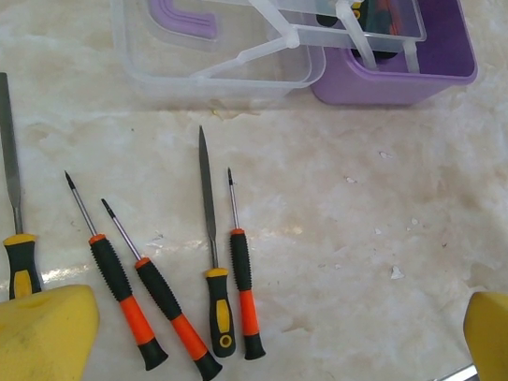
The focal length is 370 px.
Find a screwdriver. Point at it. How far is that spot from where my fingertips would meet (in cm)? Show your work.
Where the fingertips would meet: pixel (282, 307), depth ≈ 9.4 cm
Screwdriver: pixel (151, 277), depth ≈ 25.1 cm
Forward = object depth - fingertip depth = 25.1 - 9.4 = 15.7 cm
Right of the fingertips ≈ -8.8 cm
Down from the fingertips ≈ 3.7 cm
Total distance = √(forward² + right² + down²) = √(15.7² + (-8.8)² + 3.7²) = 18.4 cm
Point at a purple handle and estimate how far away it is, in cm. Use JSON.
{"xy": [195, 24], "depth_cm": 31.8}
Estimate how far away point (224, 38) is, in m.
0.330
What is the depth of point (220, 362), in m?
0.265
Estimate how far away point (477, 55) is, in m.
0.474
